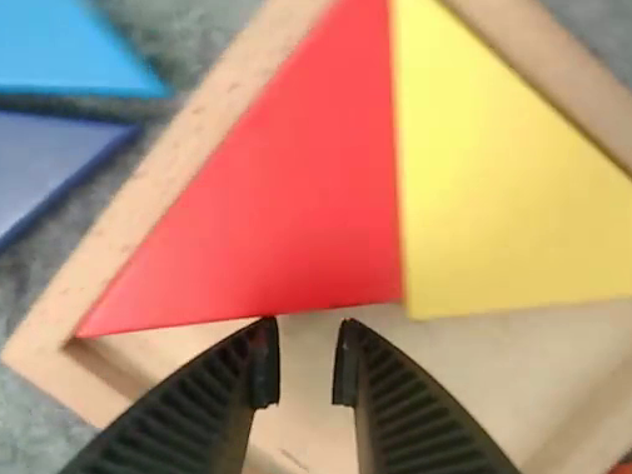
distance camera to the yellow triangle @ (509, 186): 4.3 in.
3D distance between the red triangle @ (285, 224) and the yellow triangle @ (509, 186): 1.7 in.
the red triangle @ (285, 224) depth (from camera): 4.4 in.
the spot at pixel (13, 344) z distance from camera: 4.6 in.
measured depth of the square wooden tray @ (148, 198): 4.4 in.
